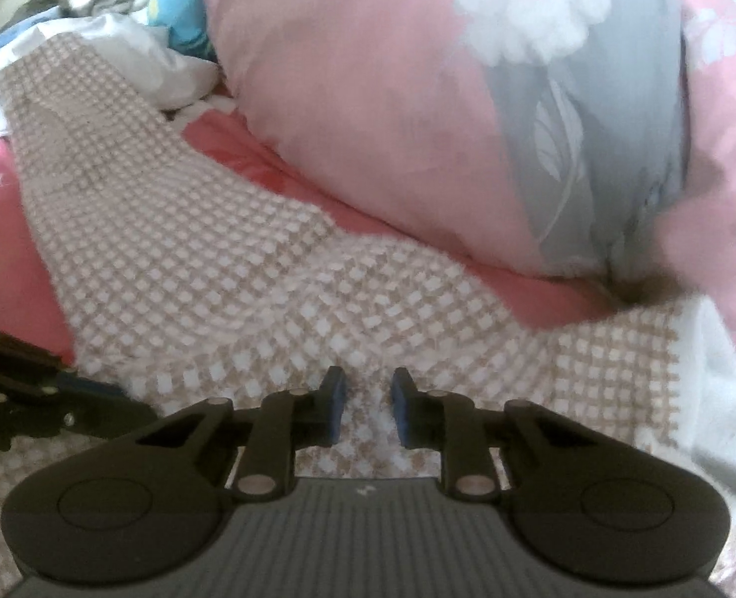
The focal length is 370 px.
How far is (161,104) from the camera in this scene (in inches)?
12.60

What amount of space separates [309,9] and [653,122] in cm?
18.8

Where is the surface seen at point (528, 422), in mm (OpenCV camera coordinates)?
(37, 29, 78)

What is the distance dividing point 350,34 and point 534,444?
19.7 cm

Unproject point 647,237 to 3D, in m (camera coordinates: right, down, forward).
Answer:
(0.137, -0.029, 0.144)

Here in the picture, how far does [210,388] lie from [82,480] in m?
0.09

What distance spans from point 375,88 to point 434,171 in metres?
0.05

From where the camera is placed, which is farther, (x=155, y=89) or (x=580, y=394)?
(x=155, y=89)

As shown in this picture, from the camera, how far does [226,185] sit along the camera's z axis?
260 millimetres

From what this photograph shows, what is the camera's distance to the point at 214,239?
8.76 inches

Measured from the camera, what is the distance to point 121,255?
0.660ft

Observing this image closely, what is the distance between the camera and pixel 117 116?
0.28 m

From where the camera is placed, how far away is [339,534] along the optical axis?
0.161ft

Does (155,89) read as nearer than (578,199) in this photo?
No

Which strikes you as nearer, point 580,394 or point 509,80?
point 509,80

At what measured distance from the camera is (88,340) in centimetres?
16.2

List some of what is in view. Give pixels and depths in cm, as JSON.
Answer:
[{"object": "pink floral pillow", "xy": [382, 109], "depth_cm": 16.8}, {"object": "beige-and-white checked garment", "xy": [200, 263], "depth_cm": 20.7}]

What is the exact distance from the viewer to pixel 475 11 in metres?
0.13
